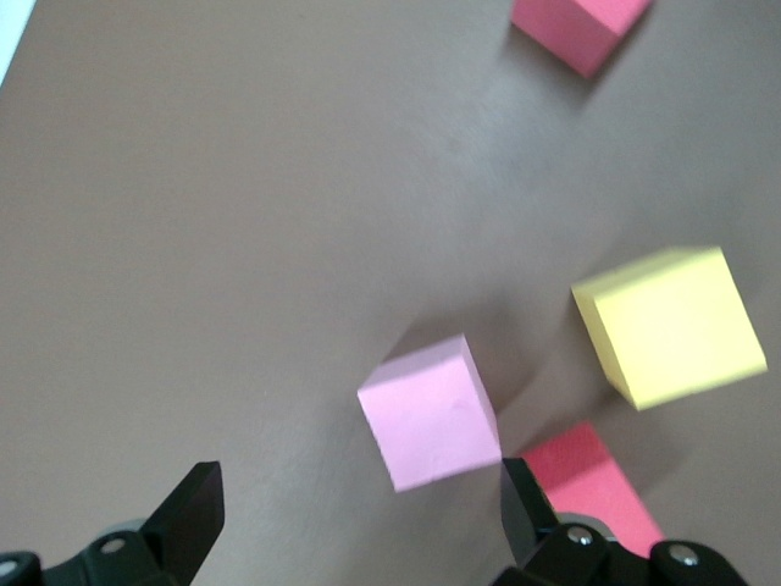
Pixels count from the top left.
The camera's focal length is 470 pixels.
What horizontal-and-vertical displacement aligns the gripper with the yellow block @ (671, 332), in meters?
right 0.150 / up 0.033
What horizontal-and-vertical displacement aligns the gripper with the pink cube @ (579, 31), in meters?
right 0.106 / up 0.184
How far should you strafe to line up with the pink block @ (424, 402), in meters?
right 0.028
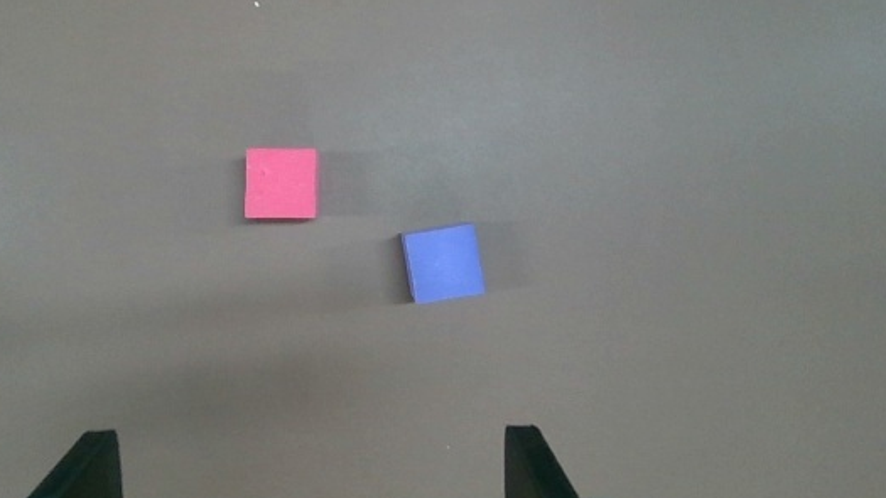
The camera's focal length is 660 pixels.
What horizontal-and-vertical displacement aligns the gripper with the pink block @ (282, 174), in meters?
left 0.048 / up 0.037
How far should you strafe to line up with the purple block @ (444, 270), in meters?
right 0.089
